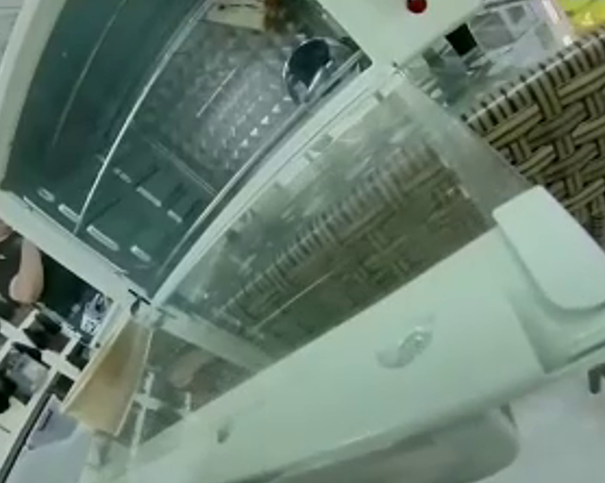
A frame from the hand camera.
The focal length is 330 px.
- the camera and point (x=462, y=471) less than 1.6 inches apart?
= no
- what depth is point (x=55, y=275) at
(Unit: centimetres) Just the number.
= 154.7
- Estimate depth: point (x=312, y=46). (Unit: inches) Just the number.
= 11.1
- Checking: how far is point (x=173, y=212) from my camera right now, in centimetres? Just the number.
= 46.5
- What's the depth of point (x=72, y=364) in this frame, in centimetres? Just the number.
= 236.5
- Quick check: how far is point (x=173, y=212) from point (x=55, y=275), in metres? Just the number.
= 1.561
